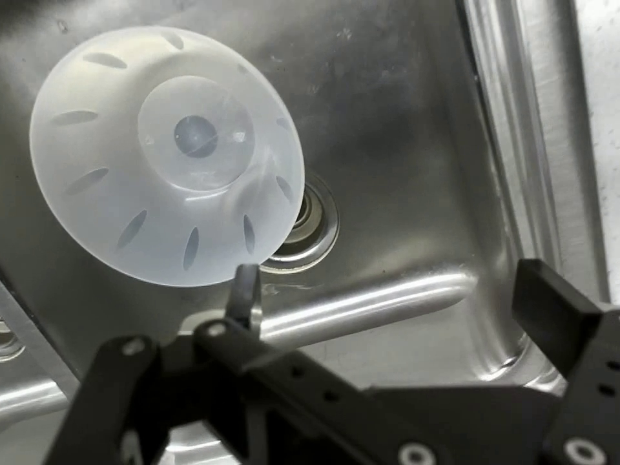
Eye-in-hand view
pixel 227,340 vs pixel 281,95, which is further away
(a) pixel 281,95
(b) pixel 227,340
a
Let me know whether pixel 493,24 is farther from the camera than 200 millimeters.
(a) No
(b) Yes
b
How far off is pixel 265,152 from pixel 227,340?
(a) 177 millimeters
(b) 319 millimeters
b
How far off is pixel 265,152 from whoever took this picture?
(a) 187 millimeters
(b) 411 millimeters
(c) 85 millimeters
b
Determine whether pixel 126,282 or pixel 425,73 is closer to the camera.
(a) pixel 425,73
(b) pixel 126,282
a
In three-dimensional space, how far apart are pixel 126,282 and pixel 281,95?
(a) 150 millimeters
(b) 233 millimeters
b
How far is pixel 458,301 from me, looking through this camera?
(a) 429 millimeters
(b) 212 millimeters
a
